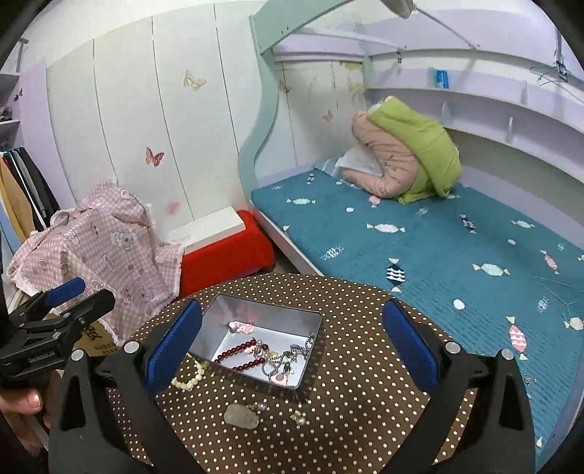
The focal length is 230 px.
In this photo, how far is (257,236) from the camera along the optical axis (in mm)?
1264

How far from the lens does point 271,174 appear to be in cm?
150.1

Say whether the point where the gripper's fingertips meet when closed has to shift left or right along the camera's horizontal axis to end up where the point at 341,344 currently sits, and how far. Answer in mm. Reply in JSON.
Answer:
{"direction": "right", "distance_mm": 63}

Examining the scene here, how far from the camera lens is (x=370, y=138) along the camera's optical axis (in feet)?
3.635

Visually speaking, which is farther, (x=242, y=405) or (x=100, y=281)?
(x=100, y=281)

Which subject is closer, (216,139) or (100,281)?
(100,281)

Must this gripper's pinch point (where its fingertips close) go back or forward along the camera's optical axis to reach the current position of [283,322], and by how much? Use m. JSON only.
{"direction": "forward", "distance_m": 0.145}

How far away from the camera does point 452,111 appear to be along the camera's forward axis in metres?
0.956

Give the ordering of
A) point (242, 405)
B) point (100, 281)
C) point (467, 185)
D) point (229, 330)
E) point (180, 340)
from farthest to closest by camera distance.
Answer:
point (467, 185) → point (100, 281) → point (229, 330) → point (242, 405) → point (180, 340)

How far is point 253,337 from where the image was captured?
0.293m

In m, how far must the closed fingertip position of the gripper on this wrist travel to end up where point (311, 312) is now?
0.122

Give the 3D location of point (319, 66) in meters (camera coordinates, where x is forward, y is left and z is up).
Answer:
(1.257, -0.202, 1.218)

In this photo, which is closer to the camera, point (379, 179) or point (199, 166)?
point (379, 179)

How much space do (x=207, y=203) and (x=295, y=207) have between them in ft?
1.983

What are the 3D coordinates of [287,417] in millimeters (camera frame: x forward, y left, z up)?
(193, 5, -202)

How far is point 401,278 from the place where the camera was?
0.683 meters

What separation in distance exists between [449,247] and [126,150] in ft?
5.631

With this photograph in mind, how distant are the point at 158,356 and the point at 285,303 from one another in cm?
28.6

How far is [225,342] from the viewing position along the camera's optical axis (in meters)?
0.286

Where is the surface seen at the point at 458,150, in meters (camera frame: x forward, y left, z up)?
(1.003, -1.000, 0.523)

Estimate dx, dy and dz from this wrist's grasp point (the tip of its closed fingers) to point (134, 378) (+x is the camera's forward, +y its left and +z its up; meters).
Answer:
(-0.083, 0.049, -0.007)

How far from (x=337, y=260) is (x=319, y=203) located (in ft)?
1.524

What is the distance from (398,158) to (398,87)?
0.695m

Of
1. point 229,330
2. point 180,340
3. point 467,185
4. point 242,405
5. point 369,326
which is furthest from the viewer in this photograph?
point 467,185

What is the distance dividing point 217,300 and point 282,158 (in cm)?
135.9

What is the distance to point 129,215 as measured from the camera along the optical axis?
2.936 ft

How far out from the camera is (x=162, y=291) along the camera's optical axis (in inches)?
38.99
